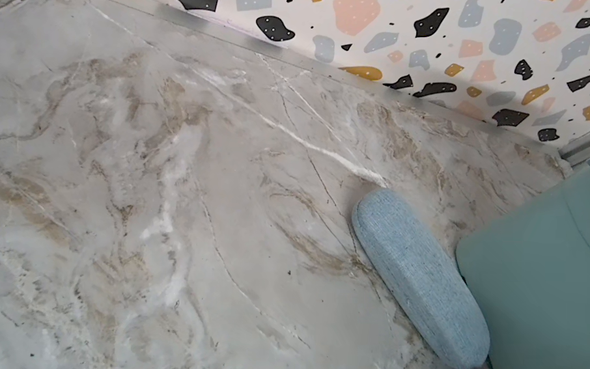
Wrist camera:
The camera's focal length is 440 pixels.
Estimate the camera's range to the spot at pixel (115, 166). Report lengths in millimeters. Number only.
312

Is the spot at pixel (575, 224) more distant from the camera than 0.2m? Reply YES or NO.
YES

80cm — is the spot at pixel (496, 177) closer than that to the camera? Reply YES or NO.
YES

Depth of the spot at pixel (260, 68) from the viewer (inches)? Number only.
17.4

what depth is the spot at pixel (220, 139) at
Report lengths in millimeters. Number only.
376

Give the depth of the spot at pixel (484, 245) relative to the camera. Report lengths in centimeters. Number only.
44.3

